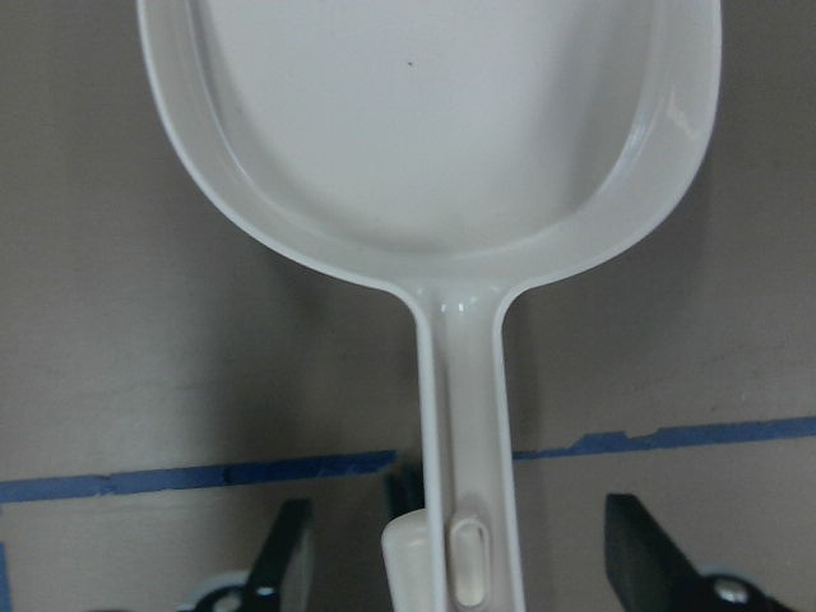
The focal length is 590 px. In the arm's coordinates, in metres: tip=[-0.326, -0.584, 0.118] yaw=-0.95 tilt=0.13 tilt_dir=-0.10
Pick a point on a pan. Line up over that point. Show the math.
Pan: pixel (434, 128)
Spot straight below the gripper: (440, 478)
Offset right in the picture ~ 0.009 m
Offset up in the picture ~ 0.137 m
Picture right, in the arm's axes = (cos(yaw), sin(yaw)) = (cos(-0.95), sin(-0.95)) = (0.582, -0.813)
Picture up, in the arm's axes = (-sin(yaw), cos(yaw)) = (0.813, 0.582)
Move = offset right * picture right + offset up * picture up = 0.009 * (0.582, -0.813) + 0.137 * (0.813, 0.582) = (0.117, 0.072) m
New position = tip + move = (-0.326, -0.584) + (0.117, 0.072) = (-0.209, -0.512) m
Length of the move = sqrt(0.117**2 + 0.072**2) = 0.137 m
Lined up before the move (within 0.02 m)? 0.137 >= 0.02, so no
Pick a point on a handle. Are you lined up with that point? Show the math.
Handle: pixel (466, 422)
Spot straight below the gripper: (440, 478)
Offset right in the picture ~ 0.010 m
Offset up in the picture ~ 0.017 m
Picture right, in the arm's axes = (cos(yaw), sin(yaw)) = (cos(-0.95), sin(-0.95)) = (0.582, -0.813)
Picture up, in the arm's axes = (-sin(yaw), cos(yaw)) = (0.813, 0.582)
Move = offset right * picture right + offset up * picture up = 0.010 * (0.582, -0.813) + 0.017 * (0.813, 0.582) = (0.020, 0.002) m
New position = tip + move = (-0.326, -0.584) + (0.020, 0.002) = (-0.306, -0.582) m
Length of the move = sqrt(0.020**2 + 0.002**2) = 0.02010 m
Lined up (within 0.02 m)? 0.02010 >= 0.02, so no
